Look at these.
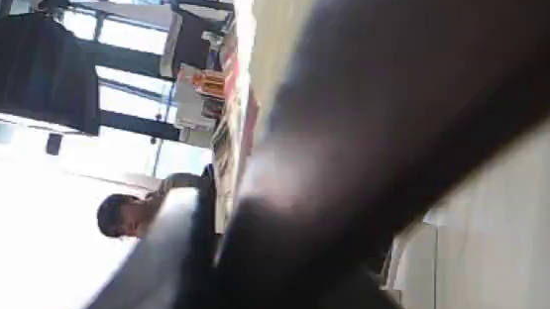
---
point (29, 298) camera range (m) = 3.9
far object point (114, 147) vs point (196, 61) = point (114, 147)
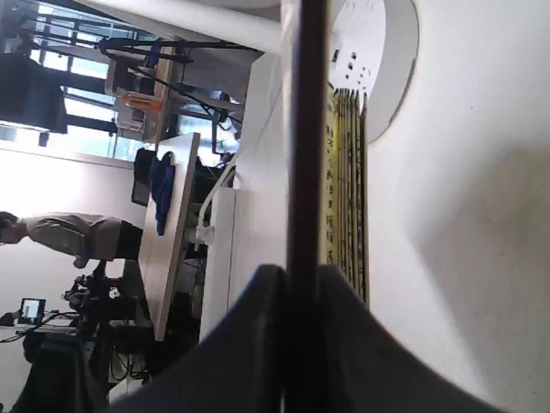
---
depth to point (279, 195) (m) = 0.7
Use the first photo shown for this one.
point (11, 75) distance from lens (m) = 3.6
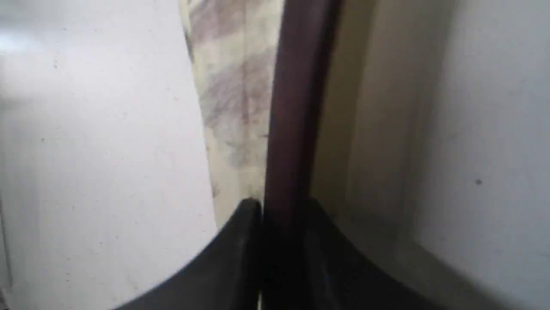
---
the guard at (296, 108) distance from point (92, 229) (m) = 0.3
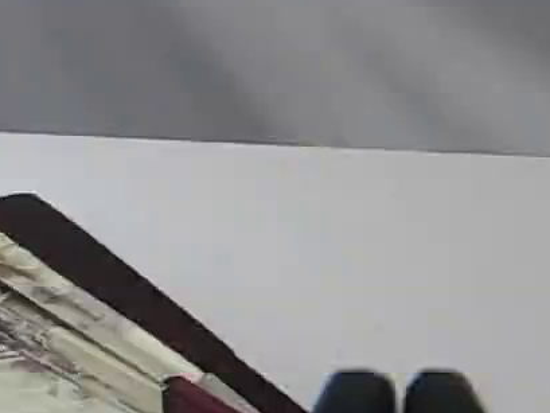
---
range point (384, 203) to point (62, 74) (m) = 1.0
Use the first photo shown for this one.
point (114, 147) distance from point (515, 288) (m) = 3.7
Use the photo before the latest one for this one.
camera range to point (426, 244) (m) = 0.1
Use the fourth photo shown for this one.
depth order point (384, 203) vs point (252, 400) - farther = point (384, 203)
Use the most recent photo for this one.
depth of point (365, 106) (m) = 1.6
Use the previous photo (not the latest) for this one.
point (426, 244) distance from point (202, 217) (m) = 0.1
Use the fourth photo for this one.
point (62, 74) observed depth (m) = 1.6
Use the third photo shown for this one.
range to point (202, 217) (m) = 0.2
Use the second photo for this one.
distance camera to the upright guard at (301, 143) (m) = 0.1
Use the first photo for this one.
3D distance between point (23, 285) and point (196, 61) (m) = 1.3
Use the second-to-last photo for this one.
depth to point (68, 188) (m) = 0.4
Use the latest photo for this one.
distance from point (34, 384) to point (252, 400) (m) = 0.1
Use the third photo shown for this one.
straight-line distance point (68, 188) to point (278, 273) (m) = 0.3
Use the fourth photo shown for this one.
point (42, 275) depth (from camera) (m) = 0.6
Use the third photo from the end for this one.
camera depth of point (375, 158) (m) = 0.5
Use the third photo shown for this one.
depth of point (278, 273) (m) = 0.1
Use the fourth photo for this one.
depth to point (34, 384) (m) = 0.5
